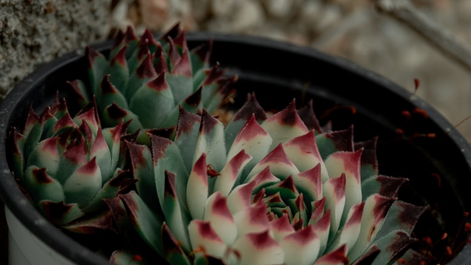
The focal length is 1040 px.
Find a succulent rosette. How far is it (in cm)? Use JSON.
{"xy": [265, 208], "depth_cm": 23.5}
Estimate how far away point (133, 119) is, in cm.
26.9
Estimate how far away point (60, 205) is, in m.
0.24
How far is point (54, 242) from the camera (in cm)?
22.8
